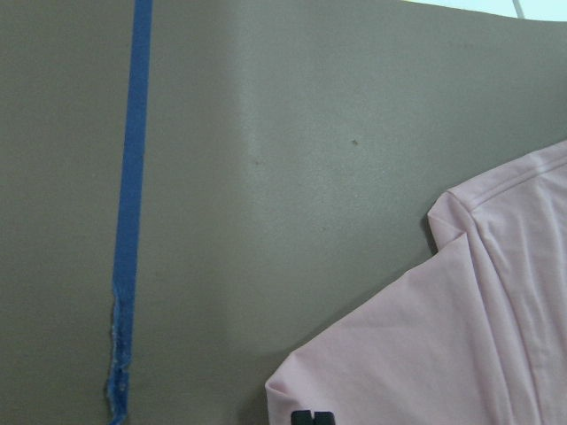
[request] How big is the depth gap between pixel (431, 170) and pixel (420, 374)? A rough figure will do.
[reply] 0.04 m.
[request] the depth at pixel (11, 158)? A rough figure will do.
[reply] 0.19 m.
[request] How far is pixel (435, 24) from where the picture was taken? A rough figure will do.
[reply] 0.29 m.
